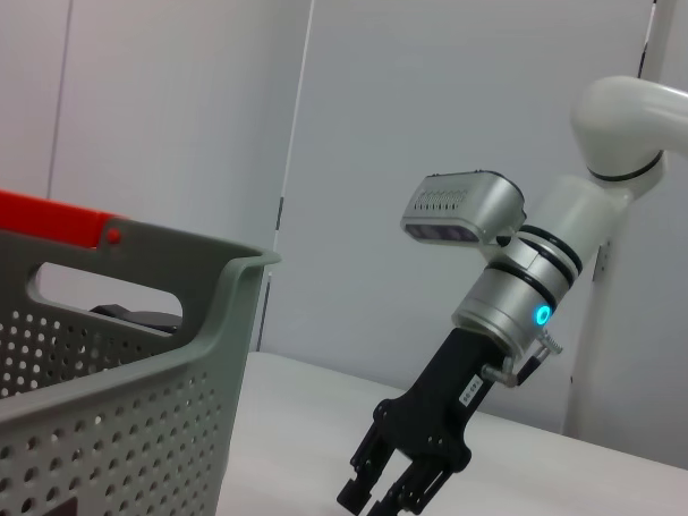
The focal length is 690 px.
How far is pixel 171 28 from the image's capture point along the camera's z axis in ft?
2.08

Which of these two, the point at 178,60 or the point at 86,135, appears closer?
the point at 86,135

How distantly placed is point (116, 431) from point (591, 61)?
2.323 feet

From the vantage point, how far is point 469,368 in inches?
17.48

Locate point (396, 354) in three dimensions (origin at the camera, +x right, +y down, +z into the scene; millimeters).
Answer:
(66, 122, 870)

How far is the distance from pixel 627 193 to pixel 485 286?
0.13m

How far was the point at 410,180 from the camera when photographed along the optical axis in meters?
0.85

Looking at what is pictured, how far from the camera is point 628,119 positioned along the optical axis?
18.07 inches

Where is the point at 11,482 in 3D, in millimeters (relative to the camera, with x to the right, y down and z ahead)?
(-100, 68, 209)

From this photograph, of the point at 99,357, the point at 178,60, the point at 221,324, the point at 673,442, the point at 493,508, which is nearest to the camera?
the point at 221,324

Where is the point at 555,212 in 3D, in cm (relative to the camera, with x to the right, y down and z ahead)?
(14.9, -3.2, 48.7)

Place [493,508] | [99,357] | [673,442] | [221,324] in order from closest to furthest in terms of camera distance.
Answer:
[221,324]
[99,357]
[493,508]
[673,442]

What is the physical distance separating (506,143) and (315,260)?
276 mm

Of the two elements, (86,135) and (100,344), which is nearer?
(100,344)

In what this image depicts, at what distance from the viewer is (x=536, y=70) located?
807mm

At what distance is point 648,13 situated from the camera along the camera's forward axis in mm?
774

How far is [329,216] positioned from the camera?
885 millimetres

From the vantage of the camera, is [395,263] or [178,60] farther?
[395,263]

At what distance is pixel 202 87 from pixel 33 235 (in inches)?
12.15

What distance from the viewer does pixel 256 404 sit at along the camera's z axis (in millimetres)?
711

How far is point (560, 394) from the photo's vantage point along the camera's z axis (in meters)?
0.82

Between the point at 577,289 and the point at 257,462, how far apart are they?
0.43m

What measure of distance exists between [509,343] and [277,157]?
1.651 ft
